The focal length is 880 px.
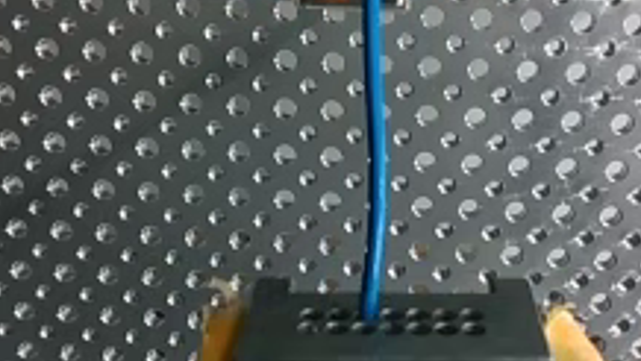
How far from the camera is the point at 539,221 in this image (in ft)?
1.226

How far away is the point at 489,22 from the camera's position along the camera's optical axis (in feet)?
1.172

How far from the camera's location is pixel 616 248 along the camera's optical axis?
372 mm

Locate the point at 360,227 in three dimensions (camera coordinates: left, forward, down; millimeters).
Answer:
(-17, 385, 21)

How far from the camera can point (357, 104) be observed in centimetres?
37.1

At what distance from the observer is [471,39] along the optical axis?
1.174 ft

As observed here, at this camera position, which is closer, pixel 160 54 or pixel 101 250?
pixel 160 54

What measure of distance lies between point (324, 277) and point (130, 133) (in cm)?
10.4

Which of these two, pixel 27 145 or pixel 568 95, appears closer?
pixel 568 95

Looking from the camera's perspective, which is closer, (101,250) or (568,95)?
(568,95)

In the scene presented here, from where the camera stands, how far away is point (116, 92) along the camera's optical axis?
1.254 ft

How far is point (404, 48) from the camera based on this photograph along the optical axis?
362mm

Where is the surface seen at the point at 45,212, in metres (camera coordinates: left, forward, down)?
(0.121, 0.401, 0.015)

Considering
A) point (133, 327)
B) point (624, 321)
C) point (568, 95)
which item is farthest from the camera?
point (133, 327)

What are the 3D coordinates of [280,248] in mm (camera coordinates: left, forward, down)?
(18, 394, 30)

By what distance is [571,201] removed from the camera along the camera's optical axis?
36.9 cm

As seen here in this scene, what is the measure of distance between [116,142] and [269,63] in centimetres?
7.6

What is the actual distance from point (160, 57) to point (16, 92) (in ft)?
0.213

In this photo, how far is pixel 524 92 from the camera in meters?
0.360

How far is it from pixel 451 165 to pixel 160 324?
15.2cm

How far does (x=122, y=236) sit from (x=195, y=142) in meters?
0.055

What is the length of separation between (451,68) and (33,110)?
0.584 feet

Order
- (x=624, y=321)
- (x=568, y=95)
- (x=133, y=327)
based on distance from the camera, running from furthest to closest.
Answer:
1. (x=133, y=327)
2. (x=624, y=321)
3. (x=568, y=95)
